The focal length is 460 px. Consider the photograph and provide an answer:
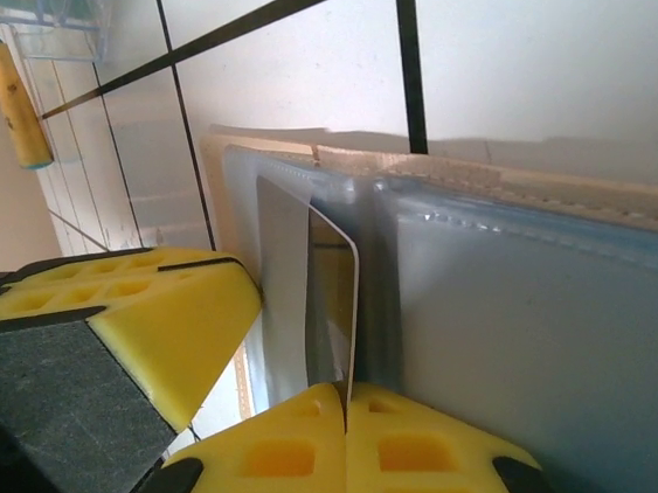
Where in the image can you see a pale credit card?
(331, 306)

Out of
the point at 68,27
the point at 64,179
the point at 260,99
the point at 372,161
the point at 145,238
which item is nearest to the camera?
the point at 372,161

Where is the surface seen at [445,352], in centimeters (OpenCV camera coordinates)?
(1.9, 1.7, 7.5)

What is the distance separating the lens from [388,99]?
0.257 feet

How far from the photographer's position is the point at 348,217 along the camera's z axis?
0.085 metres

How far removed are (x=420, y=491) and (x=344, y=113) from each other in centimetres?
6.5

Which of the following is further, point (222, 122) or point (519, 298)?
point (222, 122)

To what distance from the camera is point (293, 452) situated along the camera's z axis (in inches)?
2.80

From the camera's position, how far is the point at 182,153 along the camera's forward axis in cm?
16.1

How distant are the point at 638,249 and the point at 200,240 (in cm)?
14.8

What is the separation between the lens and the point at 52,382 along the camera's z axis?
0.101m

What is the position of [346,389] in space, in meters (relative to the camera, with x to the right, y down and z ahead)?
(0.003, 0.026, 0.086)

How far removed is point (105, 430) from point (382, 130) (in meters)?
0.091

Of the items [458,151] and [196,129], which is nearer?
[458,151]

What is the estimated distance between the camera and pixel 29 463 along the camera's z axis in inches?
4.14

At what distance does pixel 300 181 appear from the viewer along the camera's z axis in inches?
3.81

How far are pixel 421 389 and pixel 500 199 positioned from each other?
3.8cm

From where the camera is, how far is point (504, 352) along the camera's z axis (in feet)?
0.216
